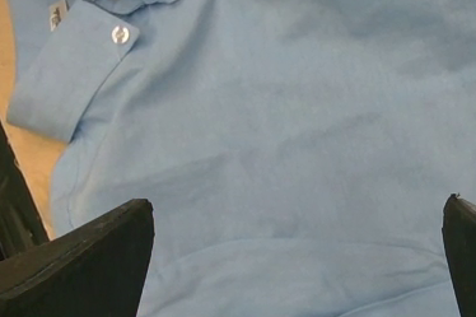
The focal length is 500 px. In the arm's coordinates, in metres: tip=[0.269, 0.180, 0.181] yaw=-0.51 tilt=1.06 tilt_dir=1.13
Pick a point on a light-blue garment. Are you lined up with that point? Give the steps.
Light-blue garment: at (320, 36)
Spot straight below the gripper: (333, 225)
Gap right in the picture ≈ -0.006 m
Gap up in the picture ≈ 0.121 m
Picture right, in the arm's axes = (cos(yaw), sin(yaw)) = (cos(-0.51), sin(-0.51)) = (0.873, -0.488)
Picture up, in the arm's axes = (-sin(yaw), cos(yaw)) = (0.488, 0.873)
Move = gap right · picture right + gap up · picture up = -0.006 · (0.873, -0.488) + 0.121 · (0.488, 0.873) = (0.054, 0.109) m
Goal = tip + move = (0.269, 0.180) + (0.054, 0.109) = (0.323, 0.289) m
Length of the move = √(0.054² + 0.109²) = 0.122 m
Lined up (within 0.02 m)? 0.122 ≥ 0.02, so no
